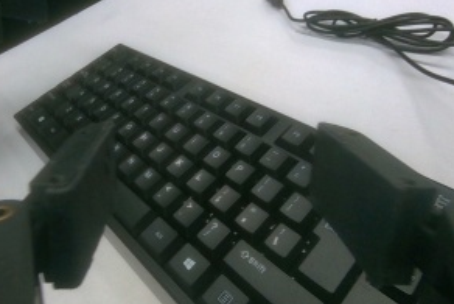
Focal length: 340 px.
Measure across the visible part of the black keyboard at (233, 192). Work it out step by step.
True size ≈ 12.5 cm
Endpoints: (148, 268), (309, 126)
Size in the image = √((309 − 148)² + (268 − 126)²) = 215 px
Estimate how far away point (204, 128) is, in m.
0.229
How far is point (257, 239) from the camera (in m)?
0.169
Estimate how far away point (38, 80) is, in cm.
37.3
